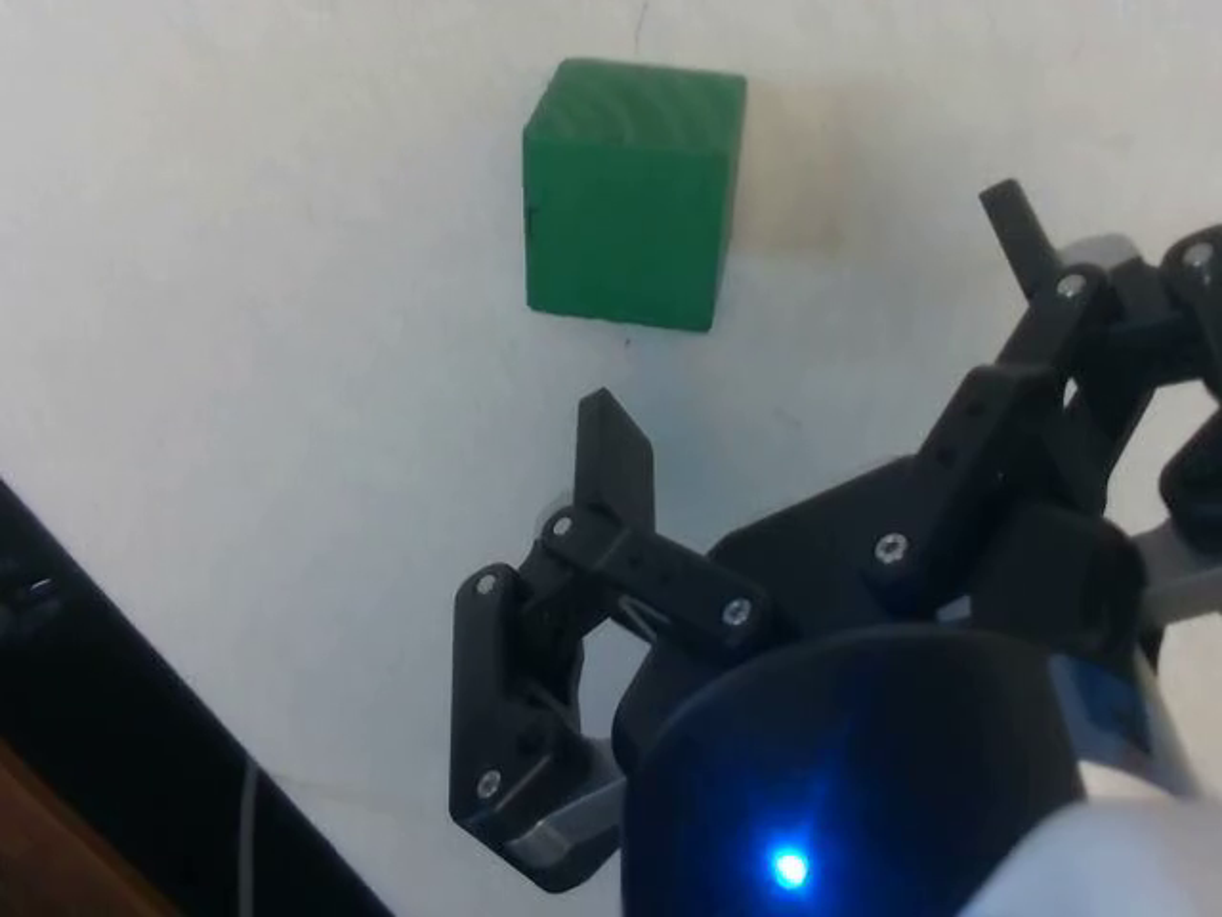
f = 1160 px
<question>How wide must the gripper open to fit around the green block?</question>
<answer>2.0 in</answer>
